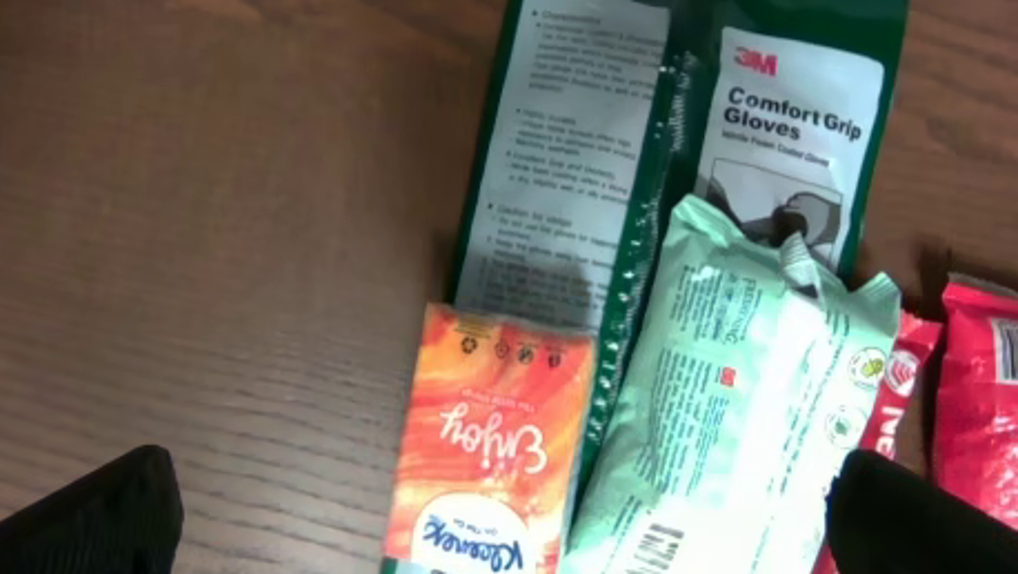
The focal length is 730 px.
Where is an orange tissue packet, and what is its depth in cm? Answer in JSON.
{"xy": [501, 390], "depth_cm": 20.4}
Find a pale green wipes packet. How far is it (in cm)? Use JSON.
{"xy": [767, 343], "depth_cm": 21.4}
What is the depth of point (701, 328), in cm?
21.4
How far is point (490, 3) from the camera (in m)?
0.254
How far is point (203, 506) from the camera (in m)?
0.241
